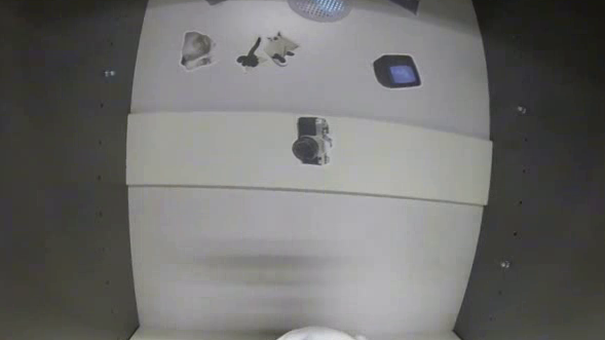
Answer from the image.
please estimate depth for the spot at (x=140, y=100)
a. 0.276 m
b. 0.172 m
a
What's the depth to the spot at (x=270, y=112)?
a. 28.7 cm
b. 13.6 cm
a
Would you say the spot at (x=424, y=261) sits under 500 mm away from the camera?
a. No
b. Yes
b
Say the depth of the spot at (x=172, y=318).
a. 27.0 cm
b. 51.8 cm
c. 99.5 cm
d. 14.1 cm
a
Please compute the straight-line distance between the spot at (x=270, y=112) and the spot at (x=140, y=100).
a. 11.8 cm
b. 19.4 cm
a
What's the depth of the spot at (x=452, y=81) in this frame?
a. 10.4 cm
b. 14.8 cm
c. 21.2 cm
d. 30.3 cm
d
